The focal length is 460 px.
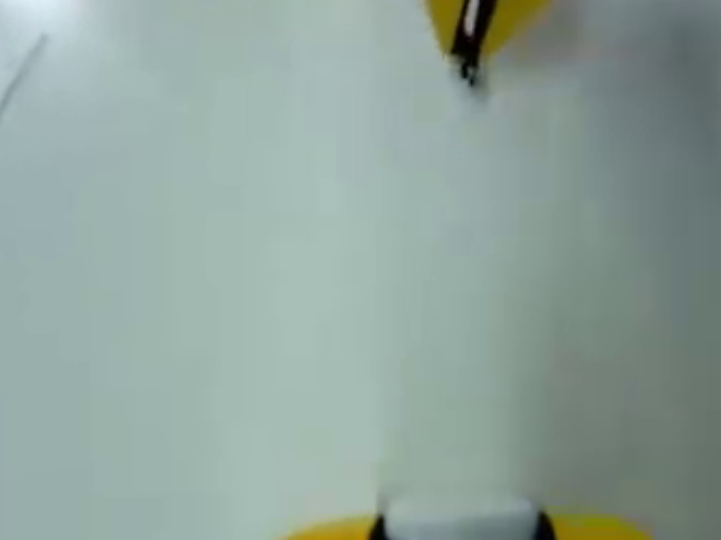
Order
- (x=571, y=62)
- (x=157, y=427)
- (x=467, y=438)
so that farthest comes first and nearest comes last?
(x=571, y=62) → (x=157, y=427) → (x=467, y=438)

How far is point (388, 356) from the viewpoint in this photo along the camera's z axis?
13.7cm

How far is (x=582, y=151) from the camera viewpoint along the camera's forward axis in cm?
15.1

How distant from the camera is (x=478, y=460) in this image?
4.72 inches

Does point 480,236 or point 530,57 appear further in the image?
point 530,57

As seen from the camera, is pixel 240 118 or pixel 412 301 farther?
pixel 240 118

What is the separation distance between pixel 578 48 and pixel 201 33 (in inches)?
7.70

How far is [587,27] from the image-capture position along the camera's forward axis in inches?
6.93

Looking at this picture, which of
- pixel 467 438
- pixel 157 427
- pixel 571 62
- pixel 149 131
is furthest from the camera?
pixel 149 131

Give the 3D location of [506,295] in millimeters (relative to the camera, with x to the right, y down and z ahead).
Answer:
(45, 8, 137)

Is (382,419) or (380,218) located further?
(380,218)

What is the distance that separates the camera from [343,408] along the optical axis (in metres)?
0.13

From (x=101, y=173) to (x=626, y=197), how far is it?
0.752 feet

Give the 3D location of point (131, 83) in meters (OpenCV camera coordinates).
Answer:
(-0.133, -0.104, 0.220)

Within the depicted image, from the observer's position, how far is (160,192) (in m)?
0.18

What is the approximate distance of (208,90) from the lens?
0.658ft

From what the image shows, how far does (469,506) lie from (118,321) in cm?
14.3

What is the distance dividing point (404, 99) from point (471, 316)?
9.2 cm

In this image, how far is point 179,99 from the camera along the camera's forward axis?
203mm

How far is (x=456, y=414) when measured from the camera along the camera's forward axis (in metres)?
0.13

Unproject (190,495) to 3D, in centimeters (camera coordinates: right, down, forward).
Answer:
(-6.0, 7.2, 13.2)

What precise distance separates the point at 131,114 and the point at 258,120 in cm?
8.3

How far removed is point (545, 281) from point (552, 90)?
84 millimetres
